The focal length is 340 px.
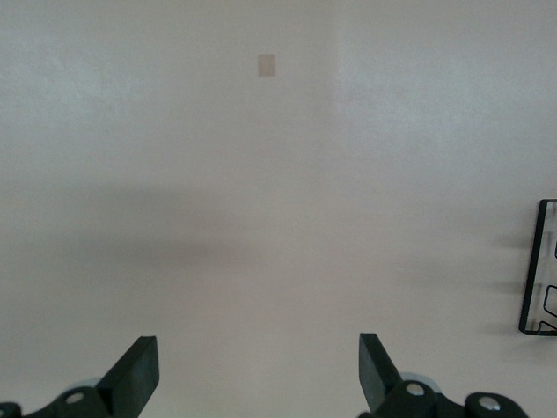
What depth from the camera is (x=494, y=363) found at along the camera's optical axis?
22.58 inches

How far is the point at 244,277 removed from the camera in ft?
1.78

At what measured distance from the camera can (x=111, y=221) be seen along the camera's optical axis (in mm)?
525

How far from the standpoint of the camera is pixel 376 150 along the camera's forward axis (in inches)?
19.83

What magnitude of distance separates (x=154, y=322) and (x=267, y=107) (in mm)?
388

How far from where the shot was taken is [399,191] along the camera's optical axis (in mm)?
516

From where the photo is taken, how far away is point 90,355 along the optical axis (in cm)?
57.0

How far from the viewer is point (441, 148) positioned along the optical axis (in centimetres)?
50.3

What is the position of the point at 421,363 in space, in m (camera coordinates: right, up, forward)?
(0.243, -0.265, 0.574)

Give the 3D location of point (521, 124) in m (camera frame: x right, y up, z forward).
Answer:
(0.358, 0.125, 0.496)

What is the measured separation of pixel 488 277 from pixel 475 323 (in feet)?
0.27

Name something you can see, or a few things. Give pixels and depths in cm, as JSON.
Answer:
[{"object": "cup holder", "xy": [534, 266], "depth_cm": 53.6}]

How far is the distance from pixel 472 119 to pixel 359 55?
192mm

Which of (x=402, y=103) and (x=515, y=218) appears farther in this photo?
(x=515, y=218)

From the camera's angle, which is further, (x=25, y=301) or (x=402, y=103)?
(x=25, y=301)

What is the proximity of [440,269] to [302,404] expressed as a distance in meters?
0.33

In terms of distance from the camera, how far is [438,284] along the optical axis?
54.5cm
